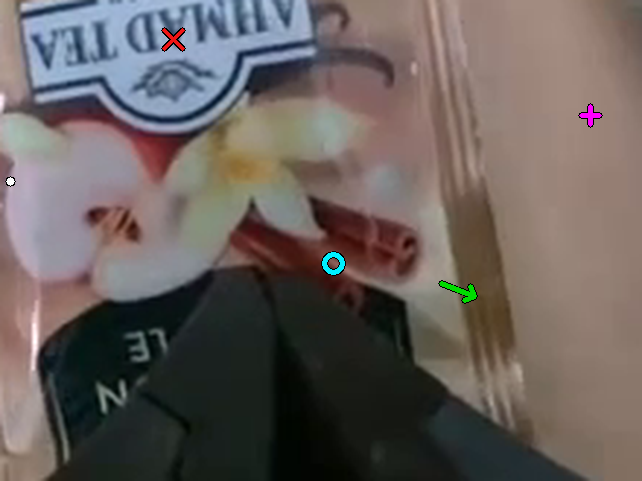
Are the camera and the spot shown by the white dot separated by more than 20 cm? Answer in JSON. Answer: {"result": false}
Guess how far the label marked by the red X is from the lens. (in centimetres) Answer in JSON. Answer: {"result_cm": 10.4}
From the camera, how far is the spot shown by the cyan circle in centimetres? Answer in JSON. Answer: {"result_cm": 10.5}
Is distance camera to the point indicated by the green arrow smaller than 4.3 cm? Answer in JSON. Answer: {"result": false}
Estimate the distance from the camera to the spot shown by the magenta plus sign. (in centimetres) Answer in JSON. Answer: {"result_cm": 10.9}
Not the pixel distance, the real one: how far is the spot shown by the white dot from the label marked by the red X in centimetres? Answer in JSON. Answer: {"result_cm": 2.5}
